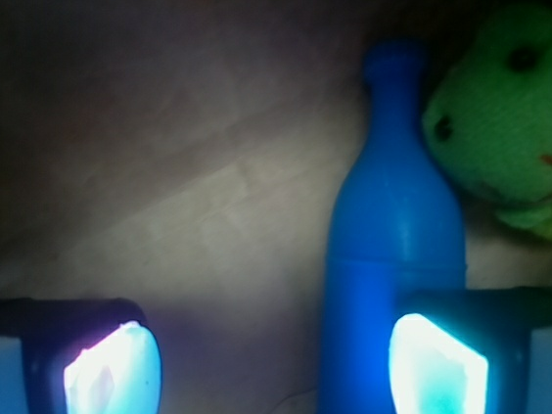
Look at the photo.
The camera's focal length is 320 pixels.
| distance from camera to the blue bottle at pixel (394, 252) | 7.1 centimetres |
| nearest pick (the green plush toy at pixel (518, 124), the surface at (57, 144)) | The green plush toy at pixel (518, 124) |
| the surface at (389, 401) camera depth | 6.8 centimetres |
